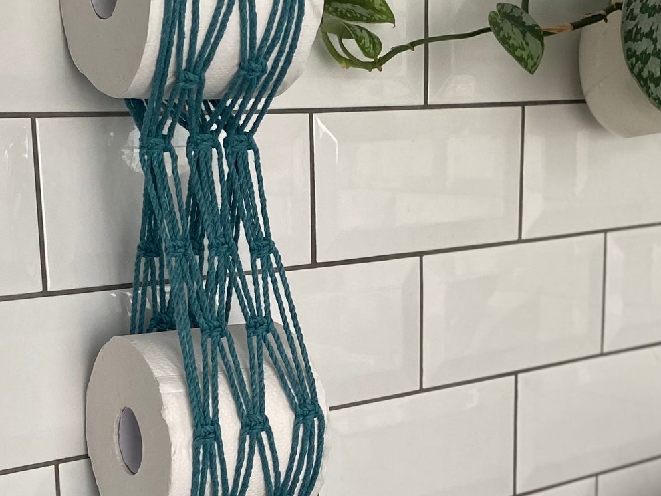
Tell me how far into the scene the white ceramic hanging pot sits, measured from the camera.
Around 109.5 centimeters
distance from camera to the surface at (x=105, y=415)?
Around 93.2 centimeters
Need depth of the surface at (x=442, y=167) from the camera.
Around 107.9 centimeters
